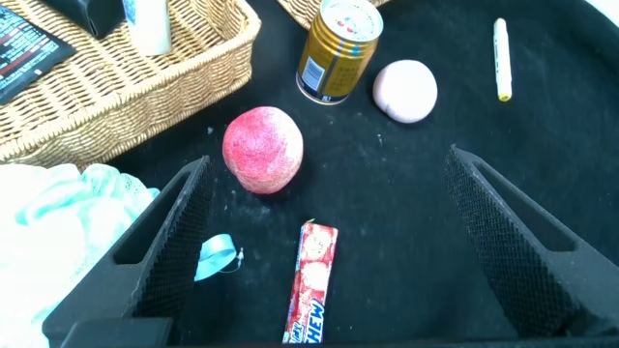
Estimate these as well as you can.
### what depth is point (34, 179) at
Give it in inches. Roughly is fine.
7 in

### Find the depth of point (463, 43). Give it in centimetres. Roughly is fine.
44 cm

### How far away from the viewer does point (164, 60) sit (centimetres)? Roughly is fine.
31 cm

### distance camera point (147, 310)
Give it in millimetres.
69 mm

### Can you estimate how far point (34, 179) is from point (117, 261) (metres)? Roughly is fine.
0.14 m

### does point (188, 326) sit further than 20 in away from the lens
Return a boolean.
false

